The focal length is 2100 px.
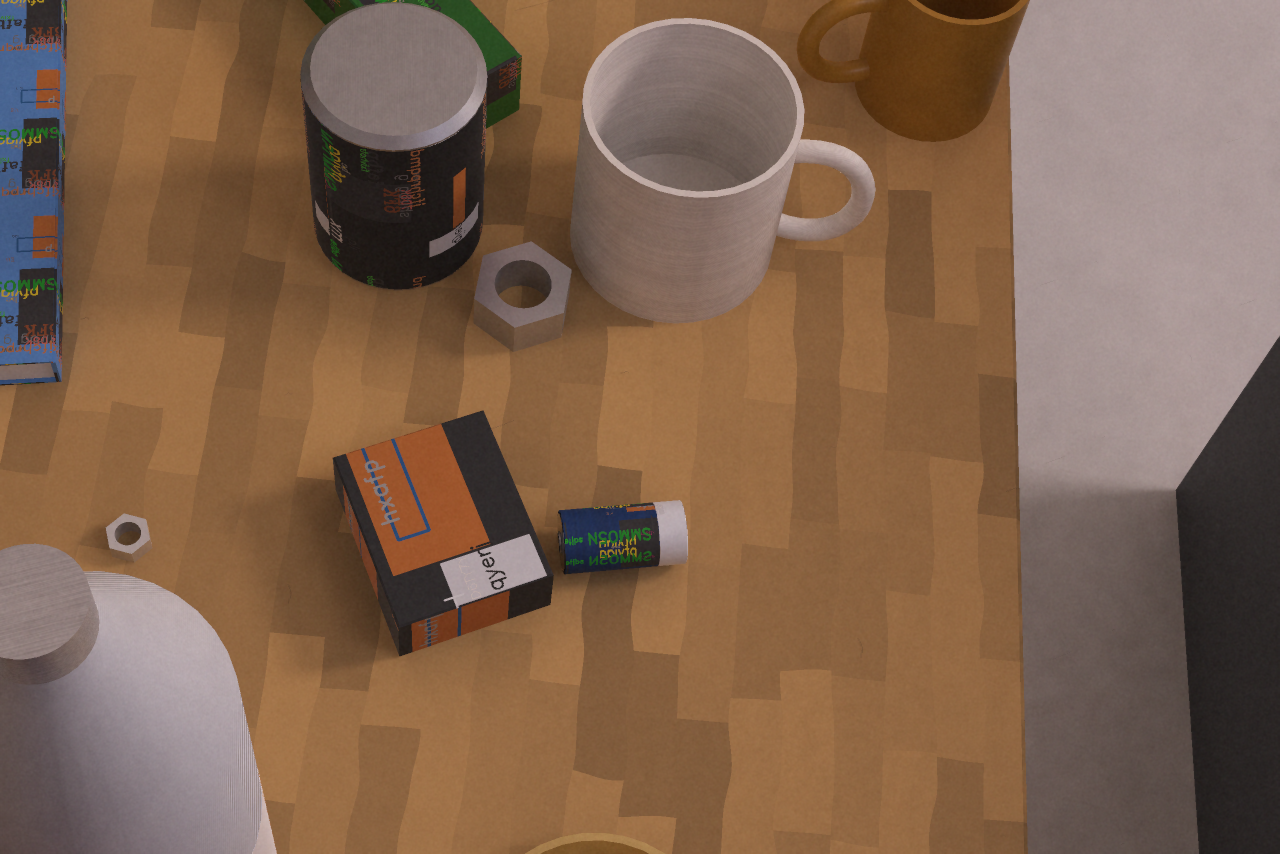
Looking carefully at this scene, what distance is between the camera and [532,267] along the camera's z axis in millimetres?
906

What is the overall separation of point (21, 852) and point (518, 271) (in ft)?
1.386

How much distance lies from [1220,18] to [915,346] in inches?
43.70

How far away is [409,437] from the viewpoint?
0.846 meters

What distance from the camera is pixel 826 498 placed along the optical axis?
0.882 meters

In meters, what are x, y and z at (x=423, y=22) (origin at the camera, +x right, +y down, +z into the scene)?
(-0.087, -0.163, 0.846)

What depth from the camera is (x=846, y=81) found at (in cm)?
96.5

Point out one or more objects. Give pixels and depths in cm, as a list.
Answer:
- nut [528,273]: 91.1 cm
- mug [920,60]: 93.0 cm

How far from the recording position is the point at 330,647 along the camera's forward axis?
32.75 inches

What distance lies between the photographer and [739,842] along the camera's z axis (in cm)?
80.7

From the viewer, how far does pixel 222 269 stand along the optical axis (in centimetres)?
91.2

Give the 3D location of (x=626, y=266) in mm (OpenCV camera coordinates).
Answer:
(-6, -68, 889)

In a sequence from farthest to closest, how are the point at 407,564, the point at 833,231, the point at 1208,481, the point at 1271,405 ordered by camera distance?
the point at 1208,481 → the point at 1271,405 → the point at 833,231 → the point at 407,564

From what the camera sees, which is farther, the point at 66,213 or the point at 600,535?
the point at 66,213

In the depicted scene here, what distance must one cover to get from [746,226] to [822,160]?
42mm

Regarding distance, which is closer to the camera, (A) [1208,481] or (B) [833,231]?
(B) [833,231]

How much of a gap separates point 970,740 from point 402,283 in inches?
12.07

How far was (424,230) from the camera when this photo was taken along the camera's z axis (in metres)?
0.873
